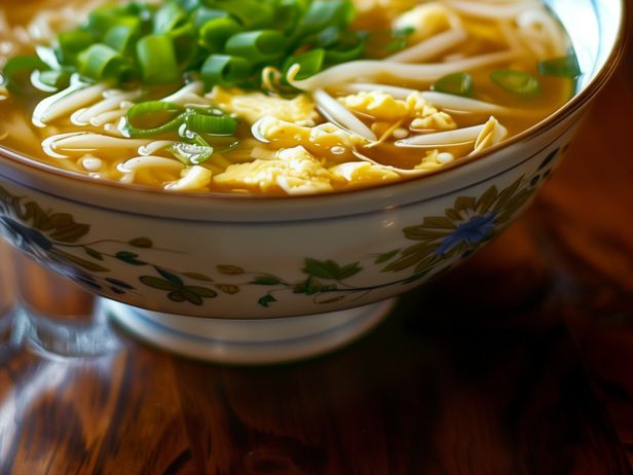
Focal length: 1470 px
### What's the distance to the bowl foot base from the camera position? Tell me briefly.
The bowl foot base sits 311 millimeters from the camera.

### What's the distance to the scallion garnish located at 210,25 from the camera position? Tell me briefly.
The scallion garnish located at 210,25 sits 333 millimeters from the camera.

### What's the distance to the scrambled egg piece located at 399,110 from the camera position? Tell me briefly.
The scrambled egg piece located at 399,110 sits 322 millimeters from the camera.

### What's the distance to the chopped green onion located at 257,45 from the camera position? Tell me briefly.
The chopped green onion located at 257,45 sits 330 millimeters from the camera.

